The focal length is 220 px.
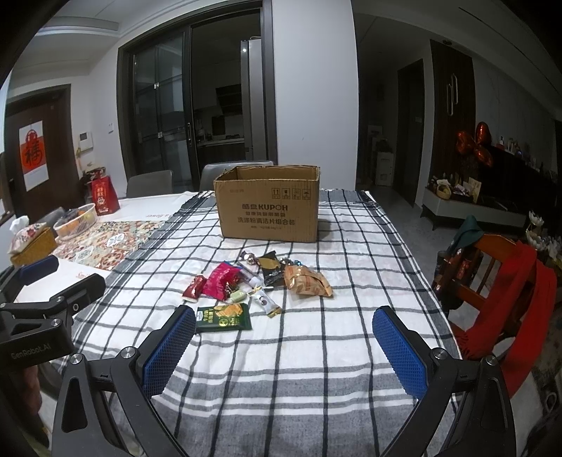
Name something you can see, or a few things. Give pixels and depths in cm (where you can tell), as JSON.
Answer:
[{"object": "open cardboard box", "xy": [268, 202], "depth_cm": 46.2}, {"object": "green packet", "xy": [223, 317], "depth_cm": 30.6}, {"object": "red cloth", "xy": [505, 281]}]

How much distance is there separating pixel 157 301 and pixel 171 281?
0.059 metres

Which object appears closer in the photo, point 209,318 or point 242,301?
point 209,318

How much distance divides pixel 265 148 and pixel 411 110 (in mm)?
2379

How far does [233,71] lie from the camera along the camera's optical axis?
9.111ft

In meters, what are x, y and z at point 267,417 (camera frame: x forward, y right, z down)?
(0.186, -0.019, 0.198)

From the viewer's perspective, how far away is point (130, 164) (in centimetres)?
169.8

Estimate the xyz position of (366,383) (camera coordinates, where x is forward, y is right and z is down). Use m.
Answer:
(0.213, 0.102, 0.175)

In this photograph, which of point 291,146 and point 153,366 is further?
point 291,146

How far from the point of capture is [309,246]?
1.606 feet

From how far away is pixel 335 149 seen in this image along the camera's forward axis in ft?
4.788

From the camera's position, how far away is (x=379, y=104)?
291.4cm

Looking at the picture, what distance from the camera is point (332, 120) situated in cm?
134.4

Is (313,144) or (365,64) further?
(365,64)

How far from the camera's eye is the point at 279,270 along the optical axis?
38.1 centimetres

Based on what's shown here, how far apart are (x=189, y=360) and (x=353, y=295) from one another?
0.281 meters

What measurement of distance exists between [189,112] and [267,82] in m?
0.718

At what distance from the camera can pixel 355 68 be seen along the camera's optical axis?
1.099m
